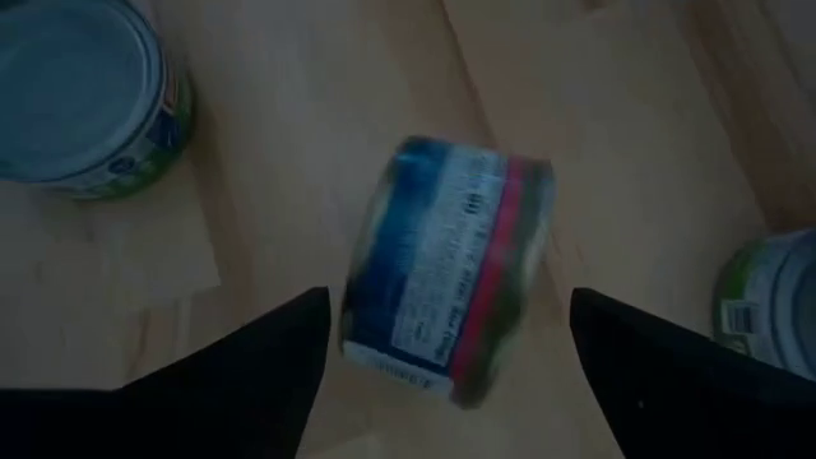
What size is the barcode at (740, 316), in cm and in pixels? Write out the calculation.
Physical span ≈ 1.3 cm
Endpoints: (740, 301), (740, 333)
Span in the image = 333 - 301 = 32 px
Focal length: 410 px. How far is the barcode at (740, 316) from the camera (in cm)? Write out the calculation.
Distance from the camera = focal length * physical span / span in the image = 410 * 1.3 / 32 = 16.7 cm
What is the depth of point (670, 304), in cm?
18.7
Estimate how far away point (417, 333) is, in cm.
11.0
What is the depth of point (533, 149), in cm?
19.7
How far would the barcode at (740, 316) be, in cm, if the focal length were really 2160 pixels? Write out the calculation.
Distance from the camera = focal length * physical span / span in the image = 2160 * 1.3 / 32 = 87.8 cm
